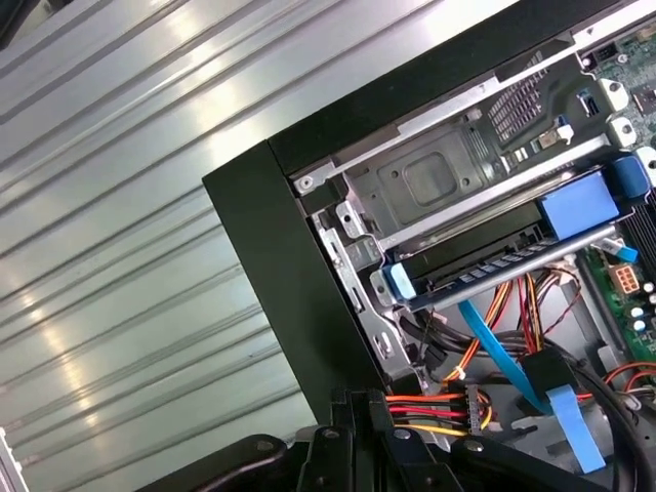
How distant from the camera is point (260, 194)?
17.8cm

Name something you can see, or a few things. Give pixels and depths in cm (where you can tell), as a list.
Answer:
- disk [491, 270]: 18.7 cm
- blue flat cable [501, 354]

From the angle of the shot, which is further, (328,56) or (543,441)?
(328,56)

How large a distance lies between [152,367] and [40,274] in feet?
0.487

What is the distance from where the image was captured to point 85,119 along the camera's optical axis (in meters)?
0.381

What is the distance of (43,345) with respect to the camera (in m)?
0.402

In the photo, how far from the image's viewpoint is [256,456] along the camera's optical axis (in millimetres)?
95

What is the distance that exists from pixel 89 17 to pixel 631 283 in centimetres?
50.7

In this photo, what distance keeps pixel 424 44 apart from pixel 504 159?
0.115 metres

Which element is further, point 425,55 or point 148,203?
point 148,203

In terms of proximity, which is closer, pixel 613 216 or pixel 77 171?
pixel 613 216

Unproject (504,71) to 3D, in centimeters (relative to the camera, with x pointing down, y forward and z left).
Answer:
(-7.3, 16.4, -7.2)

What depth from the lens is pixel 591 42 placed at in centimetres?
15.9

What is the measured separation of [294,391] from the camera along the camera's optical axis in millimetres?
362

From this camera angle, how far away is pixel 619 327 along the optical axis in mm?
303

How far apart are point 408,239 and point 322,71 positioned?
0.220m

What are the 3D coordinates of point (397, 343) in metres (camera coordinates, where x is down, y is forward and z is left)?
(0.040, 0.177, -0.030)

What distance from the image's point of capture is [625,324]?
0.298m
